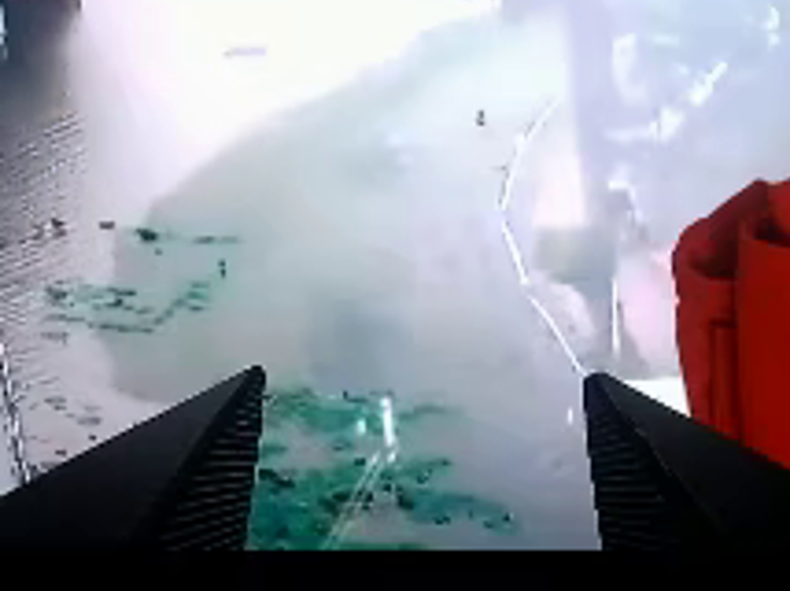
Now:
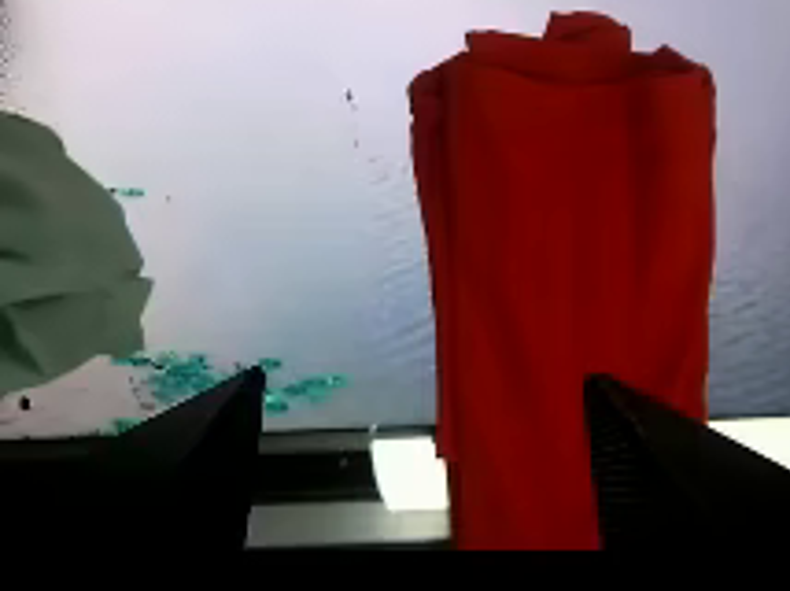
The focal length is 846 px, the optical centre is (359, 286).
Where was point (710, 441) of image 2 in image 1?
on the gripper
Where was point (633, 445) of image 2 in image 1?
on the gripper
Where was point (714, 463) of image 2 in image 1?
on the gripper
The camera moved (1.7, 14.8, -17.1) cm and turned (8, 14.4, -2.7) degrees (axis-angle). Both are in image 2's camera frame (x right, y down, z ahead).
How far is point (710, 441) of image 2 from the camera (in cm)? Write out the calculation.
Match in image 1: it moves with the camera, so can't triangulate
Depth by eye: about 13.6 cm
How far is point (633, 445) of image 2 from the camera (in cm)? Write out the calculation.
Match in image 1: it moves with the camera, so can't triangulate
Depth by eye: about 14.8 cm
